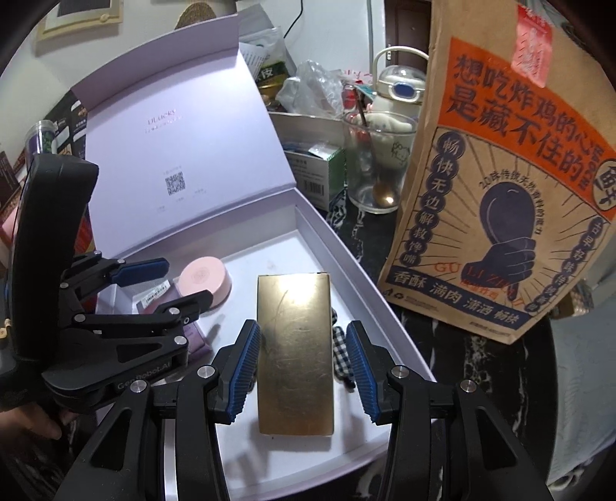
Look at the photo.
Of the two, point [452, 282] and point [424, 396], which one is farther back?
point [452, 282]
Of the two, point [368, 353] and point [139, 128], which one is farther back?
point [139, 128]
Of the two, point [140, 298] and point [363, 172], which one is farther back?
point [363, 172]
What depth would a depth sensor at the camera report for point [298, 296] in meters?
0.136 m
